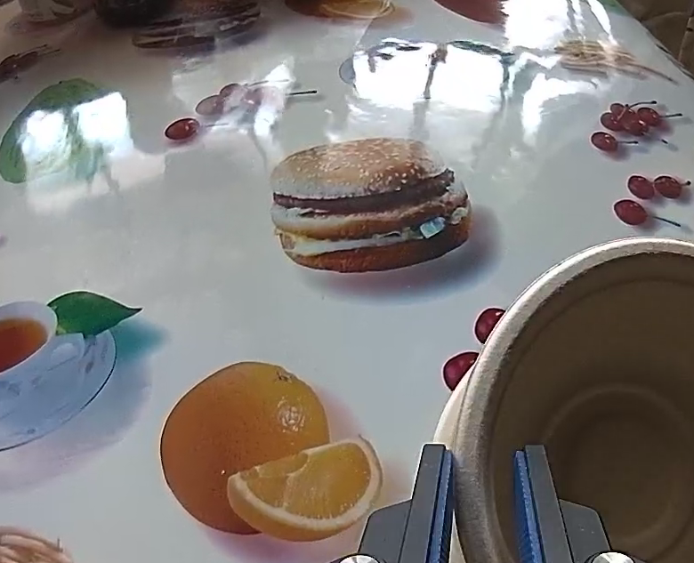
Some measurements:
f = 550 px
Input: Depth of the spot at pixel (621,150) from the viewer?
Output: 29.3 cm or so.
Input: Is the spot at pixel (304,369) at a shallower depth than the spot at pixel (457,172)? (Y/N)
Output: Y
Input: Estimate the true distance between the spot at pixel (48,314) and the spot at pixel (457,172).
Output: About 20.9 cm.
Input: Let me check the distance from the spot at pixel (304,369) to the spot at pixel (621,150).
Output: 22.8 cm or so.
